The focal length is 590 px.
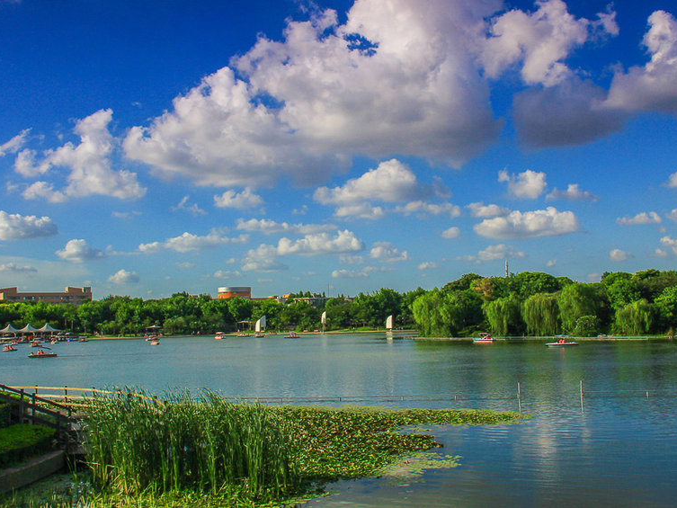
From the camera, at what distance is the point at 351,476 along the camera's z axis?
53.1 ft

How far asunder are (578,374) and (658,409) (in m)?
14.6

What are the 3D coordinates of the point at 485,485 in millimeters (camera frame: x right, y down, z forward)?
(3874, 6082, 15694)

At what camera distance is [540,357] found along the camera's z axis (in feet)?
182

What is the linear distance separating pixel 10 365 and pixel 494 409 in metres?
64.4

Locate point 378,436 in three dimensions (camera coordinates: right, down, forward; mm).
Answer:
(1373, 6223, 20260)

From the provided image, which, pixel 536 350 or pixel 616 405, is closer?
pixel 616 405

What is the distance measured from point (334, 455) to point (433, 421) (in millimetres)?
6859

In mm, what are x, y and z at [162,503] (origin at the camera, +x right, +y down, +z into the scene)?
(-4051, 5747, 13577)

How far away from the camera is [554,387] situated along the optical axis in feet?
112

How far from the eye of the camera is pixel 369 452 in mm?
18267

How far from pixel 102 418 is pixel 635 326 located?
3101 inches

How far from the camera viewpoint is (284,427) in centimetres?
1544

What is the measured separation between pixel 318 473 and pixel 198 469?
3.34 meters

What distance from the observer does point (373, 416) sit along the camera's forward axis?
24.6 metres

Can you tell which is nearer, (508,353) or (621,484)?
(621,484)

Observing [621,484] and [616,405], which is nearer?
[621,484]

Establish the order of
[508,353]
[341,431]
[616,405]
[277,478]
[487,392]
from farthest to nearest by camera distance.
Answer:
[508,353] → [487,392] → [616,405] → [341,431] → [277,478]

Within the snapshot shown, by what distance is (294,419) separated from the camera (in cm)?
2374

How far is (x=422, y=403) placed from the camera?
29685 millimetres

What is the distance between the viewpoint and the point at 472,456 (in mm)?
18418

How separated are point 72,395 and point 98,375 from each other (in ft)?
56.6

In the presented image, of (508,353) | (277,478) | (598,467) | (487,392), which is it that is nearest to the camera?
(277,478)
